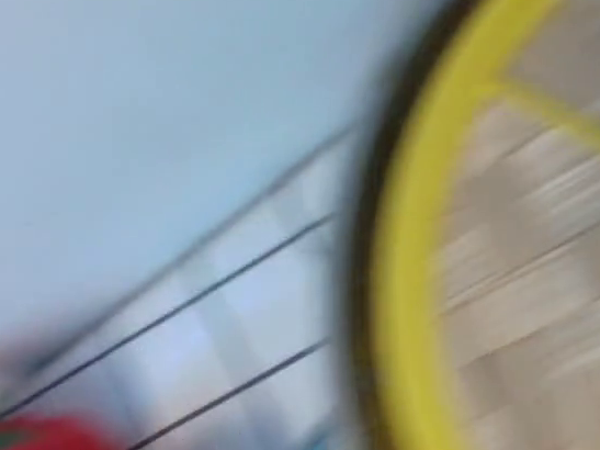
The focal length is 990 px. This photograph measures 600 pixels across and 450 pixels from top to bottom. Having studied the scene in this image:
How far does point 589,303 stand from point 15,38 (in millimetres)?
138

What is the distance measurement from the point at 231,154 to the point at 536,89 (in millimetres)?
121

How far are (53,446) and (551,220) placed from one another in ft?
0.680

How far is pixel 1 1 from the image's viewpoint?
0.704 ft

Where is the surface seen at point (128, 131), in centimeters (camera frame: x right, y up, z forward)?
(-4.7, 2.6, 28.2)

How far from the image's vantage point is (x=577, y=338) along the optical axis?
0.208 metres

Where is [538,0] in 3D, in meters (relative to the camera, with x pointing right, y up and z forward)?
(0.056, 0.052, 0.232)

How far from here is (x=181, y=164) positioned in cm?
31.2

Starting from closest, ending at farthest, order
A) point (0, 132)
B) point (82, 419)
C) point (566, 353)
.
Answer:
1. point (566, 353)
2. point (0, 132)
3. point (82, 419)

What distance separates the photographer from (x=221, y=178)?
0.333 meters

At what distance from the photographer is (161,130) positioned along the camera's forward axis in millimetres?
289

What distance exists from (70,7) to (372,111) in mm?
85

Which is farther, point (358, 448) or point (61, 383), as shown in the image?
point (61, 383)

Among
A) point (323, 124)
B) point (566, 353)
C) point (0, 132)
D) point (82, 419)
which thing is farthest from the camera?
point (82, 419)

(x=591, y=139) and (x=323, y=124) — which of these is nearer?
(x=591, y=139)

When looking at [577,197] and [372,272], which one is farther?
[372,272]

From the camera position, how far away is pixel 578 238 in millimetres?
212

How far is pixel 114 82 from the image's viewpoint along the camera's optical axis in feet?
0.849

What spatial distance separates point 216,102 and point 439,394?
0.362 feet

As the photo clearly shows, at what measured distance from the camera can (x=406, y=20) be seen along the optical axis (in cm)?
29.2

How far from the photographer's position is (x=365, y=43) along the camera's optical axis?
0.964ft

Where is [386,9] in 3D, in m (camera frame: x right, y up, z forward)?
(0.025, 0.061, 0.282)

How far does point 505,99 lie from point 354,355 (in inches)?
3.08
